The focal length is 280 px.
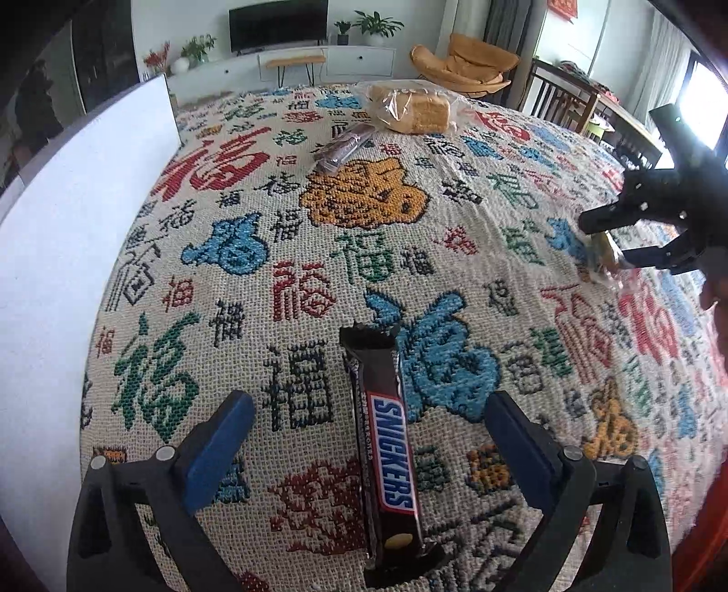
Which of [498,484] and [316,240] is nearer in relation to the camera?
[498,484]

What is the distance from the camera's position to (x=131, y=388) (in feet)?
0.341

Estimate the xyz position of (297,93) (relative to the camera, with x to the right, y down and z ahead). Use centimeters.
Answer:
(-10.8, -33.7, 32.3)

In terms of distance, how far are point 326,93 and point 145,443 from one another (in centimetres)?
45.7

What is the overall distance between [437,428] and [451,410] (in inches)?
0.42

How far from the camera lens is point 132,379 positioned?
0.106 m

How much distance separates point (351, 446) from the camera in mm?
106

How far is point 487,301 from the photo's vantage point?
0.149 metres

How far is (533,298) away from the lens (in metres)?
0.152

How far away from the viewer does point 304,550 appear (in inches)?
3.17

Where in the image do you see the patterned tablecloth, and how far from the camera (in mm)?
[282, 219], 170 mm

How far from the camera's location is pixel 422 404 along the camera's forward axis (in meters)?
0.117

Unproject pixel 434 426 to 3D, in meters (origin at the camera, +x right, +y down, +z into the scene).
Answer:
(0.029, 0.049, 0.112)

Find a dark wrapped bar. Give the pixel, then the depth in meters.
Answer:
(341,148), 0.194 meters

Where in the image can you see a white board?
(68,273)

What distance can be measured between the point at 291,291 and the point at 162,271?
0.092 m

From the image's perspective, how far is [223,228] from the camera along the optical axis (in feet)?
0.530

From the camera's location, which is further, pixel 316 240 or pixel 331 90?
pixel 331 90

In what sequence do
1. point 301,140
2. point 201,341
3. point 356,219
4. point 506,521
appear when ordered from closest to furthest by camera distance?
point 506,521 < point 201,341 < point 356,219 < point 301,140

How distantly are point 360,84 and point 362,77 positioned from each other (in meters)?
2.424
